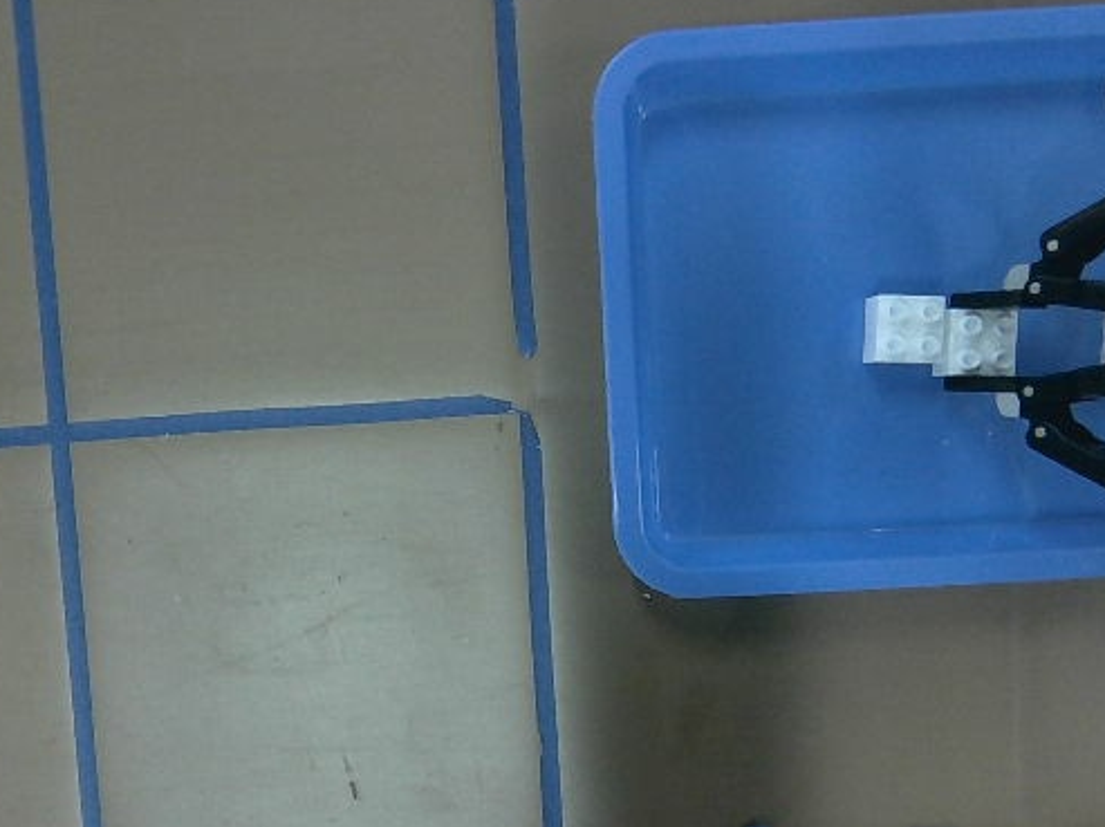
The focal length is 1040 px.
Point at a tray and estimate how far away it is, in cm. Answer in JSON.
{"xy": [796, 171], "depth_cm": 51.2}
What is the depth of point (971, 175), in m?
0.510
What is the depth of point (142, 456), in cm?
53.3
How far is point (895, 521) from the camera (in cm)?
52.2
